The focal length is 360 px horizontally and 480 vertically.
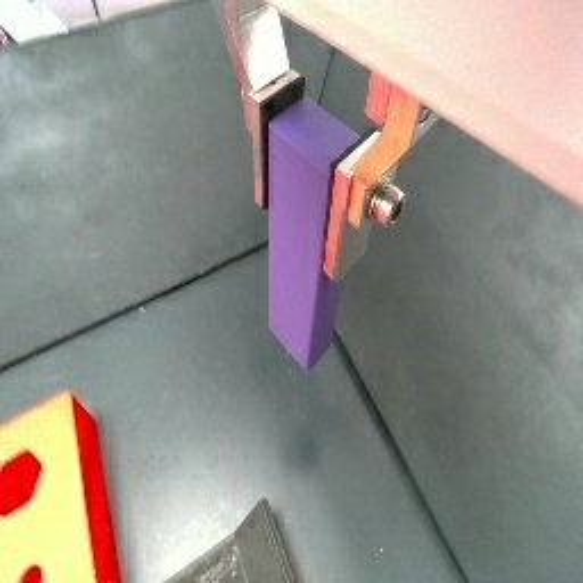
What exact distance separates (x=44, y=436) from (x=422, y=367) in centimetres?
31.1

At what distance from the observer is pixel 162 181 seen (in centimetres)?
37.9

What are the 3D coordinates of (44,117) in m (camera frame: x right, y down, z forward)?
(-0.230, -0.127, 0.339)

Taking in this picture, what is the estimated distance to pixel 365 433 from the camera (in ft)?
1.076

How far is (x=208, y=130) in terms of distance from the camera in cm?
38.9

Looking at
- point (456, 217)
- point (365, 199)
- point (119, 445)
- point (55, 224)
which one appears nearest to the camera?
point (365, 199)

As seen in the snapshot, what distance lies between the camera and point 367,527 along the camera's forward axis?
0.293m

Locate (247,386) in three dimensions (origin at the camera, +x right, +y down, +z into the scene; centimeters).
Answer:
(-3.7, 6.8, 35.0)

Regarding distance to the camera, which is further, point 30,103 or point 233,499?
point 30,103

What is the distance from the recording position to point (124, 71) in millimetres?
357

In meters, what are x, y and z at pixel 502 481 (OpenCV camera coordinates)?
(0.160, 0.103, 0.259)

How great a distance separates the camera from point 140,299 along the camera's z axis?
1.268 feet

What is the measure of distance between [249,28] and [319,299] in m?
0.095

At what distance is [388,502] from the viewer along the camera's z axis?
0.301m

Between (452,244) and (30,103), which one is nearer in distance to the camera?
(452,244)

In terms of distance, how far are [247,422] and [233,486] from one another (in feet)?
0.145

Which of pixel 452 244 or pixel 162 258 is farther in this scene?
pixel 162 258

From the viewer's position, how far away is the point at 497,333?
272mm

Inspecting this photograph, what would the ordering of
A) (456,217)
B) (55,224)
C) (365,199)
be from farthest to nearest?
(55,224) > (456,217) > (365,199)

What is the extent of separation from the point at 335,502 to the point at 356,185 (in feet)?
0.781

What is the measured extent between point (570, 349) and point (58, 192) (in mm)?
446

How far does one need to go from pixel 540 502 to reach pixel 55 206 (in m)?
0.452

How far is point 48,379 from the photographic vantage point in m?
0.354
